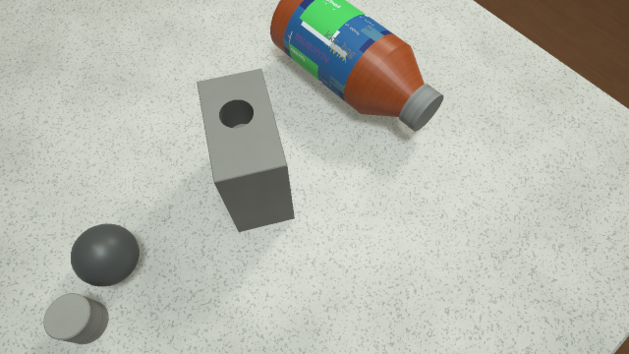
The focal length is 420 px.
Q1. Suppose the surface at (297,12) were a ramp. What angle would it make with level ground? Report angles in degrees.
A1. 33°.

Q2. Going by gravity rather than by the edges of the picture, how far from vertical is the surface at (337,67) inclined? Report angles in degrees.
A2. 30°.

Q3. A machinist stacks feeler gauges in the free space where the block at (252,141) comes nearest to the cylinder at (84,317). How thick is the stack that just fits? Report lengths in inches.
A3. 3.5 inches.

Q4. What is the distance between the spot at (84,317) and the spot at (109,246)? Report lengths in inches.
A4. 1.6 inches.

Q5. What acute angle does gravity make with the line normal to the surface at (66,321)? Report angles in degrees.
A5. 0°.

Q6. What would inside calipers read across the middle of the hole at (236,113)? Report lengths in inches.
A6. 0.7 inches.

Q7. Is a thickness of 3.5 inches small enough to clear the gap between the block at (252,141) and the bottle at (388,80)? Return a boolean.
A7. False

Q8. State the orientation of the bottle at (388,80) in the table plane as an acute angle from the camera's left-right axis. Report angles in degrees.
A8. 46°.

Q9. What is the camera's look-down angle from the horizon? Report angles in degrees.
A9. 63°.

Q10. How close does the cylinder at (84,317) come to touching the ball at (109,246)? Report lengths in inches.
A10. 0.3 inches.

